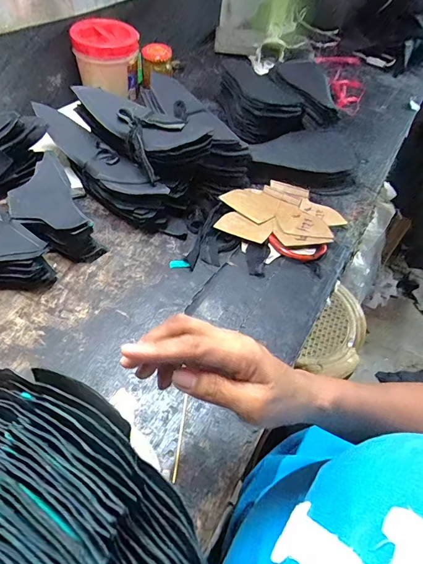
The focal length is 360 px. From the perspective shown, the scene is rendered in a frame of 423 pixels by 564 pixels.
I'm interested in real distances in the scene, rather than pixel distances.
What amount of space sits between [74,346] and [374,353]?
3.964 feet

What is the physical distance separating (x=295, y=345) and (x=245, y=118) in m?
0.47

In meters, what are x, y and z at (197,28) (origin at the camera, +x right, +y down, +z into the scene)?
(-0.035, -0.639, 0.911)

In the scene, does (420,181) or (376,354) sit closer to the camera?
(420,181)

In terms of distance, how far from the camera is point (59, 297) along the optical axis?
1.553 feet

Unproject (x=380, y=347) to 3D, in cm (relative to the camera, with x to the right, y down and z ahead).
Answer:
(64.1, 24.9, 137.2)

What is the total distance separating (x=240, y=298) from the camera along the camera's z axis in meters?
0.49

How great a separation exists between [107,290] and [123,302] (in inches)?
1.21

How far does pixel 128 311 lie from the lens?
1.535 feet

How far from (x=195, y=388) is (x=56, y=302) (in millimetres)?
293

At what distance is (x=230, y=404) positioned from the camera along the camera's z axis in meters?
0.25

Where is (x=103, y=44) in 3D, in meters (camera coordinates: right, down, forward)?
(-0.201, -0.442, 0.673)

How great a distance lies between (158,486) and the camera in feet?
0.73

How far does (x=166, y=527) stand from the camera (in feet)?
0.70

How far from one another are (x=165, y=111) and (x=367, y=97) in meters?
0.59

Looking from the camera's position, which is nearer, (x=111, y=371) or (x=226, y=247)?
(x=111, y=371)

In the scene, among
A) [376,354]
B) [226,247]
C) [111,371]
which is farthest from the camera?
[376,354]

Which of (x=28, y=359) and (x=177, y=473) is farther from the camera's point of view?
(x=28, y=359)

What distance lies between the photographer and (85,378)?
409 mm

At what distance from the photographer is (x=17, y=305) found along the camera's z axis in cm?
46.1

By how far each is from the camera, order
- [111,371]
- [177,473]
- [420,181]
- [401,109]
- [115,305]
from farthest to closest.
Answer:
[420,181]
[401,109]
[115,305]
[111,371]
[177,473]

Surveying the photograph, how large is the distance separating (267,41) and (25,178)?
734 mm

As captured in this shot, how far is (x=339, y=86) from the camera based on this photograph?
35.73 inches
